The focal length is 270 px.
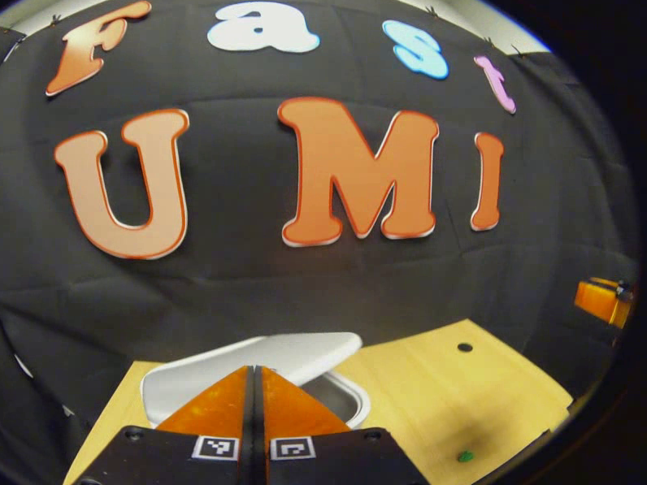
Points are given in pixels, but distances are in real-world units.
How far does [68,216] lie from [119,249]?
162 millimetres

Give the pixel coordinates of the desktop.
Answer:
(445,407)

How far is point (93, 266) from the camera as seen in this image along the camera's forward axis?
0.418 meters

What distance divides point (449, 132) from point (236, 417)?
2.369ft

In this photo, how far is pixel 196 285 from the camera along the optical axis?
19.94 inches

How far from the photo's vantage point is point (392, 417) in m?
0.474

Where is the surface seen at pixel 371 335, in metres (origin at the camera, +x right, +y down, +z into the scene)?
(0.163, 0.316, 0.750)

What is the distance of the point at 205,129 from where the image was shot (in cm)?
40.6

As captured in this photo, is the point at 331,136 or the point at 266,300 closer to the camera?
the point at 331,136

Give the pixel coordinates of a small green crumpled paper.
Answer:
[465, 456]

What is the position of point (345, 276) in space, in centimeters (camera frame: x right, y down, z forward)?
(5.2, 8.8, 60.4)

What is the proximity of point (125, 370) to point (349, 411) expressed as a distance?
29.88 inches

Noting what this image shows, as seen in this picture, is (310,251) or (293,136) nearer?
(293,136)

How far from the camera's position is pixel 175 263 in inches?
18.58

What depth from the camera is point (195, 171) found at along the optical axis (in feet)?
1.382

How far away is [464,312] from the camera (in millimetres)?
864

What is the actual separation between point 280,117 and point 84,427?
1.322 meters

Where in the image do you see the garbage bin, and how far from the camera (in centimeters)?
(344,399), 27.2 centimeters

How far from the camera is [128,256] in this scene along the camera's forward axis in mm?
433
